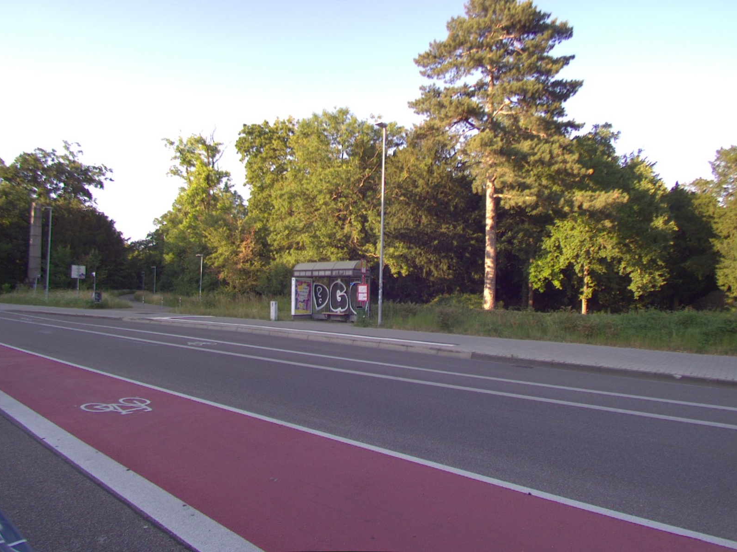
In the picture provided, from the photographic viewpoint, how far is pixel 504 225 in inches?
1940

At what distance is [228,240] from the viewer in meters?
40.3

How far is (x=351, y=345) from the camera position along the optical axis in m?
14.5

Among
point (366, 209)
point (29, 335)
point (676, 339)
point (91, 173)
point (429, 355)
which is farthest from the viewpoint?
point (91, 173)

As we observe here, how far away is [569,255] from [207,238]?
29979mm

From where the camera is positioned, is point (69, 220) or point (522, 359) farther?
point (69, 220)

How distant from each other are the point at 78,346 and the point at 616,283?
173ft

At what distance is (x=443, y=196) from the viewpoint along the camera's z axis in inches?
1896

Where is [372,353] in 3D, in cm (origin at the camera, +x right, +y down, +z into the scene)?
(11, 203, 1241)

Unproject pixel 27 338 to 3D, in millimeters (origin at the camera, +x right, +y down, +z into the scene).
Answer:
(-10391, 1870, 13488)

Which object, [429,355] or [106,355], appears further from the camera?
[429,355]

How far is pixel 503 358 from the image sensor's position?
11.6 meters

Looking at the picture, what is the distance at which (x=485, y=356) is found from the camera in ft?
39.2

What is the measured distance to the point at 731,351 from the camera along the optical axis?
12841 mm

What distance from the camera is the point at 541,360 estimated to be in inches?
436

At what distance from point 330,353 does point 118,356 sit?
200 inches

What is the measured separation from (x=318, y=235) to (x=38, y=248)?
42266mm

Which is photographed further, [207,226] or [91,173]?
[91,173]

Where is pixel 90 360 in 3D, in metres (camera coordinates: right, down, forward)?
(-5.97, 1.77, 9.57)

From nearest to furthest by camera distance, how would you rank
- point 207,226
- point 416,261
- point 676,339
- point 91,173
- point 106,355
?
point 106,355, point 676,339, point 207,226, point 416,261, point 91,173

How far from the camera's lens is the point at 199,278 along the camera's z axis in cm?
4215

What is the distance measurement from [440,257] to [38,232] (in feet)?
161

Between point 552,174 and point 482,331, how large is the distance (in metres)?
29.5
